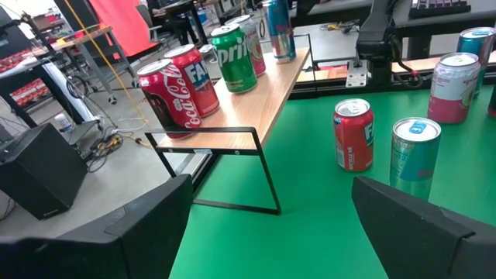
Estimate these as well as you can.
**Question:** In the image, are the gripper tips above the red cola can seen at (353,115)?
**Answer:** No.

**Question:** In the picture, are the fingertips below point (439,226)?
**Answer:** No.

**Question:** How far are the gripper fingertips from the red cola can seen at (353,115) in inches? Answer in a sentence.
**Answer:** It's 13.0 inches.

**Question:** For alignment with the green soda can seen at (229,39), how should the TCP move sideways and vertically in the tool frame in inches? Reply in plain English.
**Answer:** Needs 1.9 inches left and 2.9 inches up to point at the green soda can seen at (229,39).

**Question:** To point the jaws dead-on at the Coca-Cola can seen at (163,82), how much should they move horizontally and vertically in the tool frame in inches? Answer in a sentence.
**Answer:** You'd go 5.4 inches left and 0.5 inches up.

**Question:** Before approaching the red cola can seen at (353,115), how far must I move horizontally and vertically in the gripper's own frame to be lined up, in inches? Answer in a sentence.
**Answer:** In gripper coordinates, pointing the fingers straight at the red cola can seen at (353,115) calls for a shift of 6.0 inches right and 1.6 inches down.

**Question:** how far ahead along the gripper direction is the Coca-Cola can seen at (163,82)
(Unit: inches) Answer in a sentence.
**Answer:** That'd be 10.8 inches.

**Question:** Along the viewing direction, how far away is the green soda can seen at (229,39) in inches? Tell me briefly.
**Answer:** 17.4 inches or so.

